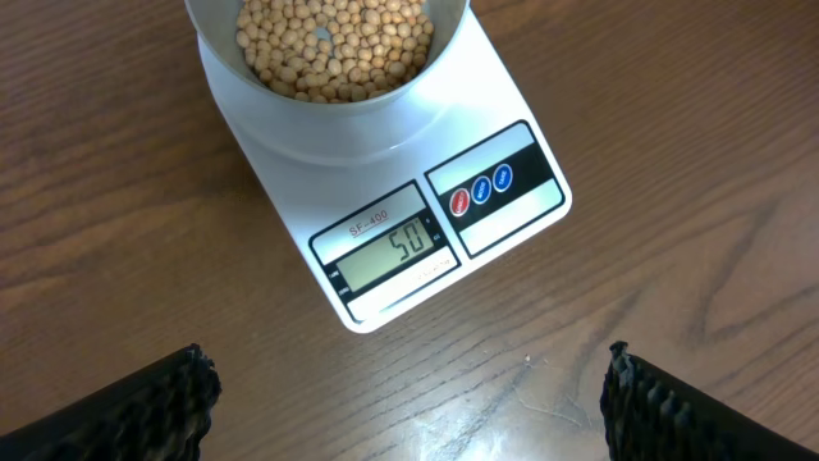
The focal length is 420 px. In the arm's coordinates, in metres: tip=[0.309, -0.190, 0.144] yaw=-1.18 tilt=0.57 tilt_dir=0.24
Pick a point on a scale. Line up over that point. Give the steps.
Scale: pixel (411, 177)
Spot straight below the gripper: (387, 319)
Error right in the image ≈ 0.011 m
Error up in the image ≈ 0.078 m
Image right, in the arm's axes = (cos(yaw), sin(yaw)) = (cos(-1.18), sin(-1.18)) = (0.381, -0.925)
Image up, in the arm's axes = (-sin(yaw), cos(yaw)) = (0.925, 0.381)
Move = error right × image right + error up × image up = 0.011 × (0.381, -0.925) + 0.078 × (0.925, 0.381) = (0.076, 0.020) m
Goal = tip + move = (0.309, -0.190) + (0.076, 0.020) = (0.385, -0.170) m
Length of the move = √(0.076² + 0.020²) = 0.079 m
Lined up before the move (within 0.02 m)? 0.079 ≥ 0.02, so no
